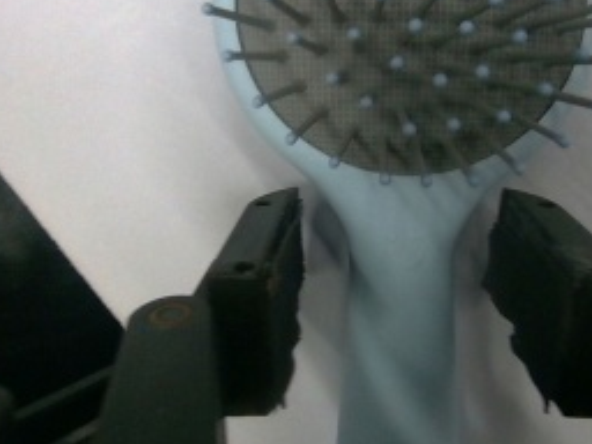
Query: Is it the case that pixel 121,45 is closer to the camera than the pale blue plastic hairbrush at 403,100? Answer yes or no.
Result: No.
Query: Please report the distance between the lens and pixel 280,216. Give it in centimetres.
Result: 8.4 centimetres.
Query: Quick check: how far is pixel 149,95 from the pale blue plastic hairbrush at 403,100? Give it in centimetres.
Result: 6.1 centimetres.
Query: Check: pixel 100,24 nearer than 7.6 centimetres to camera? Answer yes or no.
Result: No.
